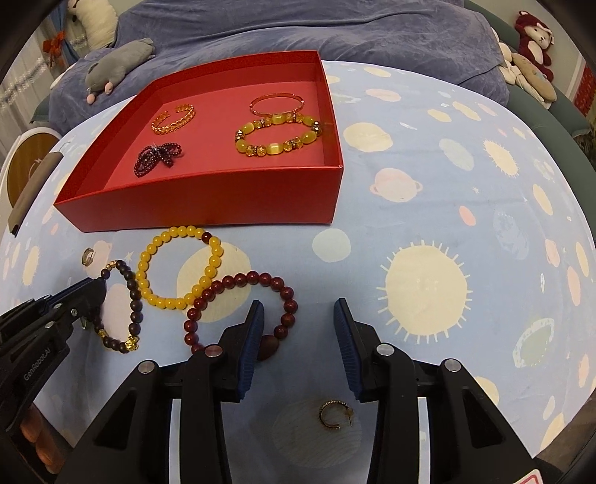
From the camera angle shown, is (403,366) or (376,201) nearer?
(403,366)

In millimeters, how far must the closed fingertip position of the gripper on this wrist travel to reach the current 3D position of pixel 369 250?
59

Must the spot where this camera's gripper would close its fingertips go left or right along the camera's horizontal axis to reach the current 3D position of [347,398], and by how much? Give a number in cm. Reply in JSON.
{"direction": "right", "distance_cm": 2.5}

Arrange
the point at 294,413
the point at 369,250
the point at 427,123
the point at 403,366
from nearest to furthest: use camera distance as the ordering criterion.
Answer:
the point at 403,366
the point at 294,413
the point at 369,250
the point at 427,123

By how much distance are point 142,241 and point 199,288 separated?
6.9 cm

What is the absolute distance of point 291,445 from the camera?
3.65 inches

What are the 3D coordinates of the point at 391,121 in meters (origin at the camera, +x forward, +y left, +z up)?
(0.208, -0.100, 0.140)

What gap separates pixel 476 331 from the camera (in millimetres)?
113

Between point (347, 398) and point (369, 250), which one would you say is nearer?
point (347, 398)

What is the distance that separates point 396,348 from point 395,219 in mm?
101

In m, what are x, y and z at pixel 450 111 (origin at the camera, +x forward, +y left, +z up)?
(0.232, -0.215, 0.198)

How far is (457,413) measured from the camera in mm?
44

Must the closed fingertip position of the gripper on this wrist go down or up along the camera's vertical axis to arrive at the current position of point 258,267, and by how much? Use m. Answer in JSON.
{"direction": "up", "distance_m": 0.026}

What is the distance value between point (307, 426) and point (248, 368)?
0.182 ft

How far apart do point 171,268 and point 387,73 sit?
16.67 inches

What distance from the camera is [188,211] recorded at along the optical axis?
5.30 inches

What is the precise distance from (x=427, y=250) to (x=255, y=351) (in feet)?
0.410

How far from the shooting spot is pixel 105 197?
0.375ft

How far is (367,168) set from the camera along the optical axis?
0.174 metres

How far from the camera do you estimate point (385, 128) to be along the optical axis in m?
0.201

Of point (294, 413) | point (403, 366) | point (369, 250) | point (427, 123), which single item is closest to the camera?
point (403, 366)

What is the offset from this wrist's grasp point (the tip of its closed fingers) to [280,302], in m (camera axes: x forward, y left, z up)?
(0.002, 0.012, 0.007)

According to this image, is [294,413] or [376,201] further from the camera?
[376,201]

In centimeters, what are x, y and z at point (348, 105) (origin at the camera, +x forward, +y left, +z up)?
(22.2, -5.6, 16.5)

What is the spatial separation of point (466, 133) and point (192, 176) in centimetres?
30.6

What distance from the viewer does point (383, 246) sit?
14.4 centimetres

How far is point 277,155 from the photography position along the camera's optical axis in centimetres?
18.0
